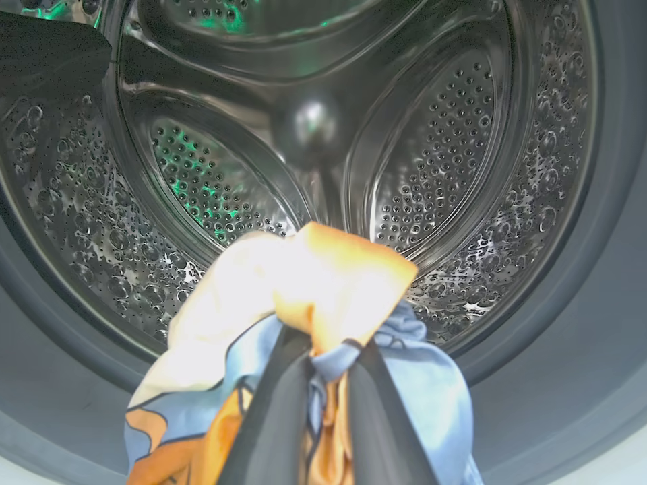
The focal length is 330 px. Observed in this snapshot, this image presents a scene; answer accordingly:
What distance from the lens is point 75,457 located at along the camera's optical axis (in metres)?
0.120

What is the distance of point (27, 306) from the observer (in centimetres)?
12.6

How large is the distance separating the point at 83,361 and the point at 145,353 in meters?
0.033

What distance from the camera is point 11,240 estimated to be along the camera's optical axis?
0.126 meters

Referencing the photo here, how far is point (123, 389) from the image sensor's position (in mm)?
147

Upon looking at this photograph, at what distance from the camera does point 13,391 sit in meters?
0.111

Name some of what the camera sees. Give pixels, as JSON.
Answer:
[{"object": "steel drum", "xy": [440, 134]}, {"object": "grey gasket", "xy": [633, 203]}, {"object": "bear-print garment", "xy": [332, 283]}]

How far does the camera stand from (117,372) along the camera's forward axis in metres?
0.149

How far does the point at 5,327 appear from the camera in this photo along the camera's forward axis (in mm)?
116

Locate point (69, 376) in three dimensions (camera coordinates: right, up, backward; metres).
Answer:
(-0.101, -0.053, -0.130)

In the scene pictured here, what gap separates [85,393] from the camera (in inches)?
5.22

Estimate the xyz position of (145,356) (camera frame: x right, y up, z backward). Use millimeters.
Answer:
(-89, -57, -167)
